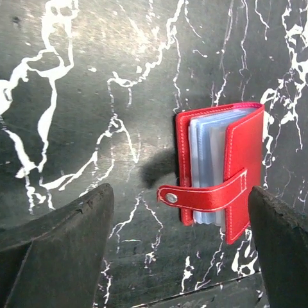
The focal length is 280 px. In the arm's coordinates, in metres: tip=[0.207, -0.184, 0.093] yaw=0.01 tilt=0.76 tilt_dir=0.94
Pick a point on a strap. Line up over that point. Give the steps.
Strap: pixel (209, 194)
Going straight down, the gripper lands at: (130, 154)
Offset right in the picture ≈ 0.039 m
Offset up in the picture ≈ -0.022 m
Picture right, in the arm's axes = (cos(yaw), sin(yaw)) = (cos(0.01), sin(0.01)) = (1.000, 0.010)
Picture up, in the arm's axes = (-sin(yaw), cos(yaw)) = (-0.010, 1.000)
Move = offset right × picture right + offset up × picture up = 0.039 × (1.000, 0.010) + (-0.022) × (-0.010, 1.000) = (0.039, -0.022) m
Target = tip + move = (0.207, -0.184) + (0.039, -0.022) = (0.246, -0.206) m
Length of the move = √(0.039² + (-0.022)²) = 0.045 m
Lined up to begin with (within 0.02 m)? 0.045 ≥ 0.02, so no
